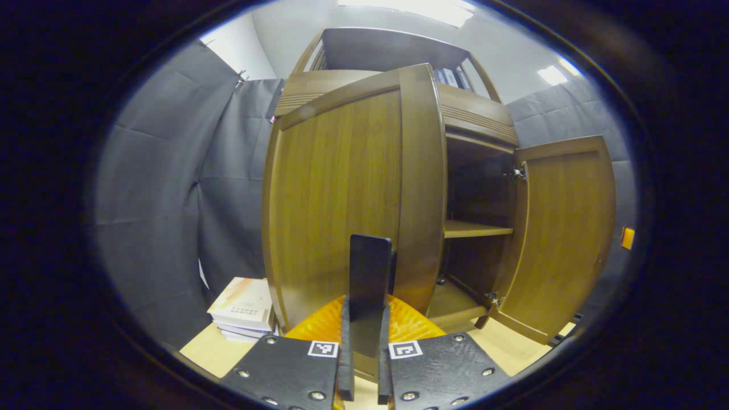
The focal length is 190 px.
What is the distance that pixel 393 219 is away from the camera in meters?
0.146

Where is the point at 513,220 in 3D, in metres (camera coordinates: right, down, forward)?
(0.372, 0.037, 0.340)

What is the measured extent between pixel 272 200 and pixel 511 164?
0.549 meters

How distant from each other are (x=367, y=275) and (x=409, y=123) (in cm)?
13.8

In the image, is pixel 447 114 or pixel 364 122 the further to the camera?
pixel 447 114

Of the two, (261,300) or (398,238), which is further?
(261,300)

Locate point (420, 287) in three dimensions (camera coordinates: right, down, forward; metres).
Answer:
(0.046, 0.075, 0.130)

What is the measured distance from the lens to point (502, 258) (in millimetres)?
362

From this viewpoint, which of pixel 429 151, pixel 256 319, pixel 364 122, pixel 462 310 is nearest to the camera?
pixel 429 151

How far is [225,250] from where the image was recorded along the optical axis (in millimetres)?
711

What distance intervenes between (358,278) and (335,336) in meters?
0.047

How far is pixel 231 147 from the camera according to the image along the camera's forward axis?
0.749 metres

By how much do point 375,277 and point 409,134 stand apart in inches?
4.95

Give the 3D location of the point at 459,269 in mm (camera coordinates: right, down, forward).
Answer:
(359, 266, 580)

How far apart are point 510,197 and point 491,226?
10.2 cm

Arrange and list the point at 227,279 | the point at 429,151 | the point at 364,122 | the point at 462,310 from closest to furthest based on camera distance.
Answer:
1. the point at 429,151
2. the point at 364,122
3. the point at 462,310
4. the point at 227,279

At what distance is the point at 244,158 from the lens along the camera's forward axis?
0.782 m

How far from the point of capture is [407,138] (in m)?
0.138

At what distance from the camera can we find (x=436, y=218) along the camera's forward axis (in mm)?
125

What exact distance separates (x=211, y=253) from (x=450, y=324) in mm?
1066

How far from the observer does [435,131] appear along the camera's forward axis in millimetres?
124

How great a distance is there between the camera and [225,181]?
0.728m
